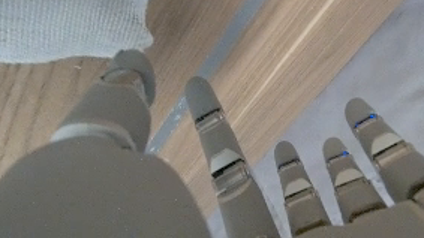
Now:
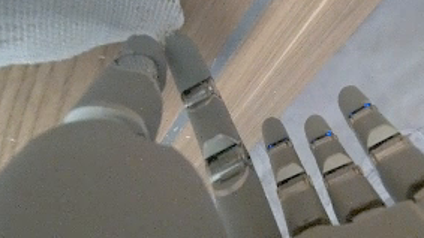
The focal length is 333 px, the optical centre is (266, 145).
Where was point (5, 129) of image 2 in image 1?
out of view
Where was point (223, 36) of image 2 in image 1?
[196, 64]
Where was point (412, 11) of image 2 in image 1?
[386, 60]
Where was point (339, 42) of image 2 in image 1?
[319, 86]
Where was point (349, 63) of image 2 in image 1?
[330, 106]
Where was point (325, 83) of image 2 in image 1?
[307, 123]
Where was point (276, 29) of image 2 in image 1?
[249, 64]
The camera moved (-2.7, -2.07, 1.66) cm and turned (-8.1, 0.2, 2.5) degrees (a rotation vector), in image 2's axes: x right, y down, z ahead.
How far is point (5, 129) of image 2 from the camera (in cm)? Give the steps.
Match in image 1: out of view, so can't triangulate
Depth ≈ 14.1 cm
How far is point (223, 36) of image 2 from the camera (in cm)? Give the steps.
Match in image 1: (196, 64)
Lens distortion: small, but non-square pixels can throw off triangulation
Depth ≈ 21.2 cm
